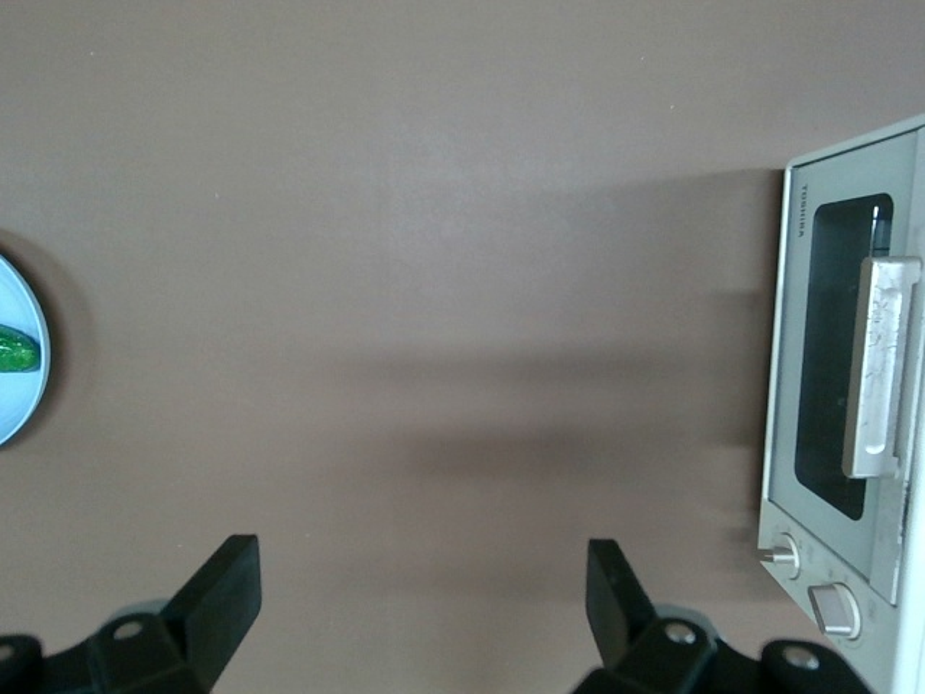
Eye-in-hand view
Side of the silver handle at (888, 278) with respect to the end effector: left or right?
right
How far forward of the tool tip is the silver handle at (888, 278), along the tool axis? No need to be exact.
approx. 174 mm
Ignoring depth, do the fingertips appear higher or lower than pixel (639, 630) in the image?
higher
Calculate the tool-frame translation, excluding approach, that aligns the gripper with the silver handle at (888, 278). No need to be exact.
250 mm to the right, then 72 mm up
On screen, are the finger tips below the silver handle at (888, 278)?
yes
